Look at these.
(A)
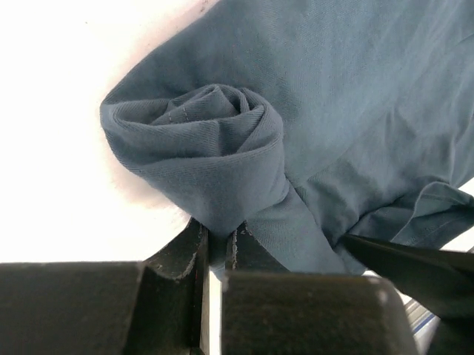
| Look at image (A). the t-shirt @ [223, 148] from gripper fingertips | 45 mm |
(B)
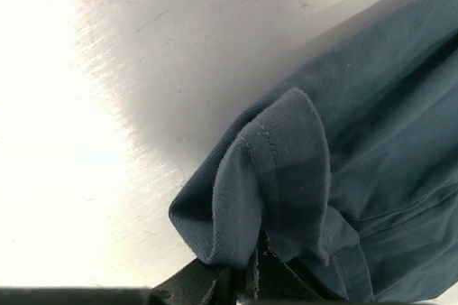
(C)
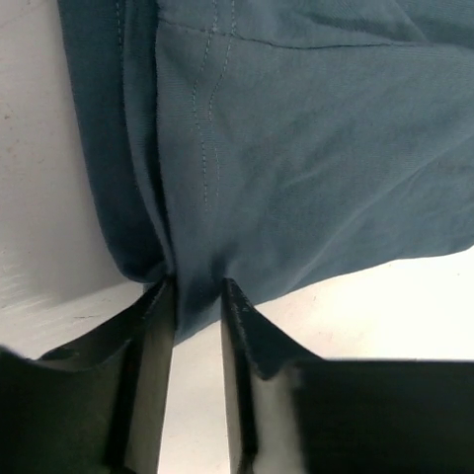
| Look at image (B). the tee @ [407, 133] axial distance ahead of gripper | 52 mm |
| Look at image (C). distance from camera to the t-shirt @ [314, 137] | 159 mm |
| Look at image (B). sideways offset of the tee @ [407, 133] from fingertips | Right 77 mm |
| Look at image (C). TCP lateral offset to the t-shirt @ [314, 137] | Right 47 mm |
